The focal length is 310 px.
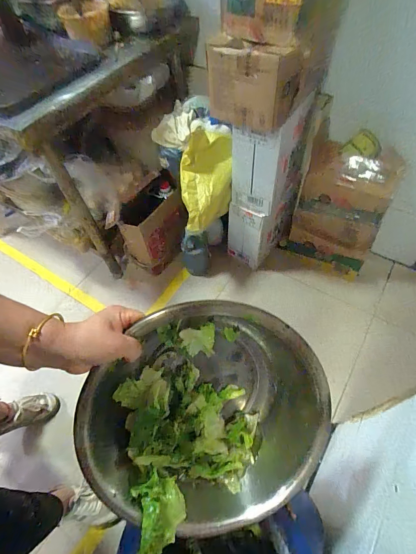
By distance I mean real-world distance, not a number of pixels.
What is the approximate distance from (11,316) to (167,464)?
354 millimetres

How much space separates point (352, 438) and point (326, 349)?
47.3cm

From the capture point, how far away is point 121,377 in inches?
19.76

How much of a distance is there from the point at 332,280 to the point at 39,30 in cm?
145.7

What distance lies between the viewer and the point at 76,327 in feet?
1.176

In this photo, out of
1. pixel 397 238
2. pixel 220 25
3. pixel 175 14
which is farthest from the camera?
pixel 397 238

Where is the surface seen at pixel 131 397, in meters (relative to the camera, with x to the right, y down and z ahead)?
(-0.126, 0.198, 0.503)

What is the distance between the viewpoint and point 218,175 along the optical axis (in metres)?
1.094

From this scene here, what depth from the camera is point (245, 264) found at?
1437 mm

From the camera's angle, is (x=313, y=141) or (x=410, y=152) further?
(x=313, y=141)

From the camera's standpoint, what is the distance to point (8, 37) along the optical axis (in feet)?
3.488

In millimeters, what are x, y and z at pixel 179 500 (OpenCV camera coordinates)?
(-44, 342, 468)

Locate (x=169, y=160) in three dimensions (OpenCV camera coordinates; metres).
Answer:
(-0.142, -0.432, 1.132)

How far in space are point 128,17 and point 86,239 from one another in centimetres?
76.1

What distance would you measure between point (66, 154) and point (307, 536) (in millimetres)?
1269

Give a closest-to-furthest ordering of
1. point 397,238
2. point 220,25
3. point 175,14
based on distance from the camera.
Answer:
point 220,25 < point 175,14 < point 397,238

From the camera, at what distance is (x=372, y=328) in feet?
4.095

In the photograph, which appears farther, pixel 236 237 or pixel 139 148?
pixel 236 237

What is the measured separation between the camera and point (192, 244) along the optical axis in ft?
4.217

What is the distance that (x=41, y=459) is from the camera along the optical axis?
40.61 inches

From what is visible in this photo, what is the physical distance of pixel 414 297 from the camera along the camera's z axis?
1245 millimetres

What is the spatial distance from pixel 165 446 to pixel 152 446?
0.080ft
